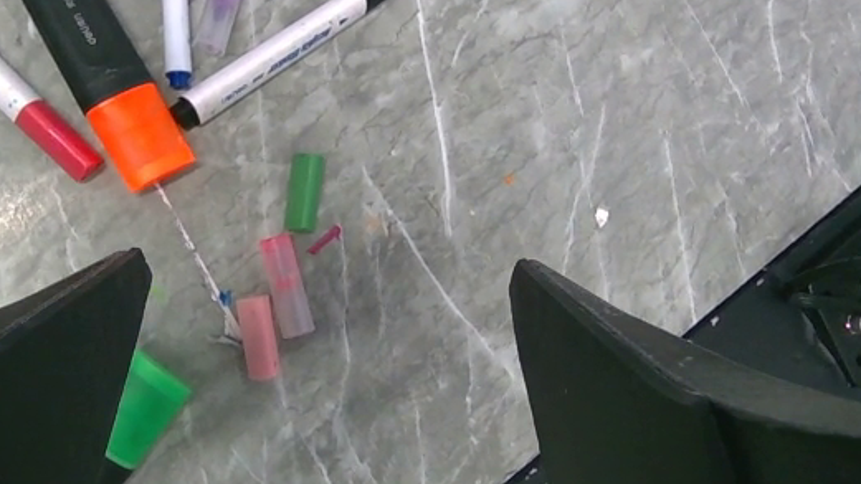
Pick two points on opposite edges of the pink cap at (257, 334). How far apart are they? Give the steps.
True span ≈ 3.0 cm
Edges: (252, 298), (265, 378)
Span in pixels = √((265 - 252)² + (378 - 298)²) = 81 px
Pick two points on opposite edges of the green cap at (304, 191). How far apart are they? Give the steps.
True span ≈ 3.1 cm
Edges: (299, 232), (309, 154)
Span in pixels = √((309 - 299)² + (232 - 154)²) = 79 px
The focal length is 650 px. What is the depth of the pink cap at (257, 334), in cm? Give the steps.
Distance from the camera = focal length · true span / span in pixels = 650 · 3.0 / 81 = 24.1 cm
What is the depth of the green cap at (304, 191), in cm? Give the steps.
Distance from the camera = focal length · true span / span in pixels = 650 · 3.1 / 79 = 25.5 cm
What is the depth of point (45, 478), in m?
0.102
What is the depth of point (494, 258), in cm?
28.6
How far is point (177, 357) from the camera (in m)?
0.239
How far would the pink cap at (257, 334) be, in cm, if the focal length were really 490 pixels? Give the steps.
Distance from the camera = focal length · true span / span in pixels = 490 · 3.0 / 81 = 18.1 cm
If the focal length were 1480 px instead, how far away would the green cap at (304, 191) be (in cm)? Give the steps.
Distance from the camera = focal length · true span / span in pixels = 1480 · 3.1 / 79 = 58.1 cm
